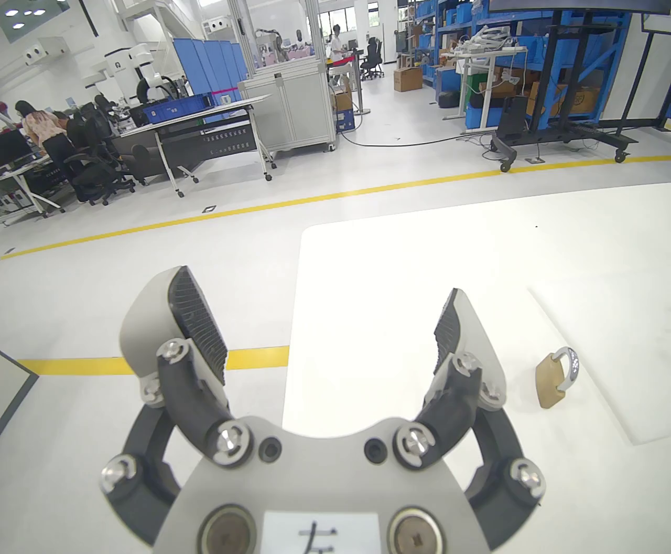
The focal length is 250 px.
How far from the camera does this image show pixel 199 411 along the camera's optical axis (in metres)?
0.07

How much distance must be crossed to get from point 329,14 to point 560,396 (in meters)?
7.46

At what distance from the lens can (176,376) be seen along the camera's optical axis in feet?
0.24

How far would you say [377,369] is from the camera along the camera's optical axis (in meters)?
0.29

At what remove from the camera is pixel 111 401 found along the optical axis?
3.684 feet

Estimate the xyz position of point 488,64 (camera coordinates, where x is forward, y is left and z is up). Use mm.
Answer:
(2319, -1612, 2110)

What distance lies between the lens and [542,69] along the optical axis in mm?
1810

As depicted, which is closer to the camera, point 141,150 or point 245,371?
point 245,371

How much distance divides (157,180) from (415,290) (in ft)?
14.14

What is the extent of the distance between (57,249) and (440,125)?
4.55m

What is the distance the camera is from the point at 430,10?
12.095 feet

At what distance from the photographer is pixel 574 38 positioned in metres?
1.53

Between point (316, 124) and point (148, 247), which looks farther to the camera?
point (316, 124)

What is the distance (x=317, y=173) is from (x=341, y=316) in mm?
2469

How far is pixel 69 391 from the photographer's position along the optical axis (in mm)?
1206

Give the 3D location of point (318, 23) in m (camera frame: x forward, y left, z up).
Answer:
(2.381, 0.080, 2.554)

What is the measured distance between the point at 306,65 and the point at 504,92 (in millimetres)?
1989

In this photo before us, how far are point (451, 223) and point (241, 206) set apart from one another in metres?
2.25

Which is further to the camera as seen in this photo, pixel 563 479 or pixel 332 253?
pixel 332 253

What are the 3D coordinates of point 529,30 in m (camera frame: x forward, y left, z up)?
(2.228, -2.059, 2.503)

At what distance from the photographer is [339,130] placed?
3.45 metres

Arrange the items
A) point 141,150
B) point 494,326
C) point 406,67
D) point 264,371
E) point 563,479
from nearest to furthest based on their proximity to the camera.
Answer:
point 563,479
point 494,326
point 264,371
point 141,150
point 406,67

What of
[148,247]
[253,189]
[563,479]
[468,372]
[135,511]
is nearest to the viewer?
[135,511]
